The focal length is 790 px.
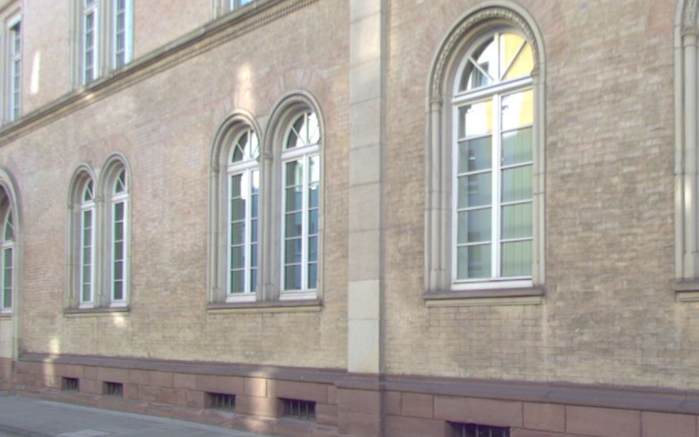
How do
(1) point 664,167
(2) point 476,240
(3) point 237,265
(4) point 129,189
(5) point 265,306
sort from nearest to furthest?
(1) point 664,167, (2) point 476,240, (5) point 265,306, (3) point 237,265, (4) point 129,189

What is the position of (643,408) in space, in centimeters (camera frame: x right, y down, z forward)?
(243, 152, 622)

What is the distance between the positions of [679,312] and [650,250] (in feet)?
1.88

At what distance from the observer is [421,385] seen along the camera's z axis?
8224 millimetres

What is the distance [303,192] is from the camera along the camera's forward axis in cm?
1102

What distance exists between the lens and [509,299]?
24.6 feet

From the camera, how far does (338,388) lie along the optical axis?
9.14 m

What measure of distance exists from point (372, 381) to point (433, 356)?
0.88 metres

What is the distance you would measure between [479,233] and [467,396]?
6.34 feet

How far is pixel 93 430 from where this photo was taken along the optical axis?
469 inches

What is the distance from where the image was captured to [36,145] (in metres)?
17.9

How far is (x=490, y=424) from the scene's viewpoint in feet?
24.4

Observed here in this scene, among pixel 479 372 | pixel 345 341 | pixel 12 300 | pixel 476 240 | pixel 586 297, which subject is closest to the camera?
pixel 586 297

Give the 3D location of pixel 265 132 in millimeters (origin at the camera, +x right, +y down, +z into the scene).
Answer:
(-1151, -1155, 11472)

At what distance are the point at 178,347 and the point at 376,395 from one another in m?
5.19

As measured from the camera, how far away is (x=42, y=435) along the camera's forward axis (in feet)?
38.3

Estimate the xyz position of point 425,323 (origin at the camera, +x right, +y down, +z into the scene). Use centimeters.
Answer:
(82, 108, 830)

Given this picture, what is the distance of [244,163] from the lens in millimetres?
12180

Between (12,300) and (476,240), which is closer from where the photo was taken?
(476,240)

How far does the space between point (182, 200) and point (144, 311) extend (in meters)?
2.11

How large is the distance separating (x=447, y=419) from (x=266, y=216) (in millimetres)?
4490

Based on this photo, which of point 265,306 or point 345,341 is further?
point 265,306

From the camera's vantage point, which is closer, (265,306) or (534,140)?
(534,140)
